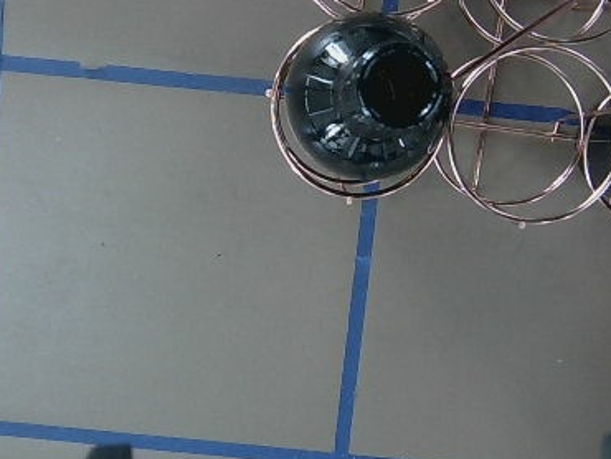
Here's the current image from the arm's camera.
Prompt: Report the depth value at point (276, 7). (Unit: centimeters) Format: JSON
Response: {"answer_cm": 46.6}

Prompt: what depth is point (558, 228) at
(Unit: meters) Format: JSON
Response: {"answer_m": 0.490}

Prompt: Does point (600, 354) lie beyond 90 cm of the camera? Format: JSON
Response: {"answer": false}

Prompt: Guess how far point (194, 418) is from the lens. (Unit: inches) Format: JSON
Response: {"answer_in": 20.3}

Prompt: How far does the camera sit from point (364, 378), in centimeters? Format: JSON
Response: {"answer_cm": 50.9}

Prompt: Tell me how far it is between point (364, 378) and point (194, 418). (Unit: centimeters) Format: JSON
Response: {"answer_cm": 11.5}

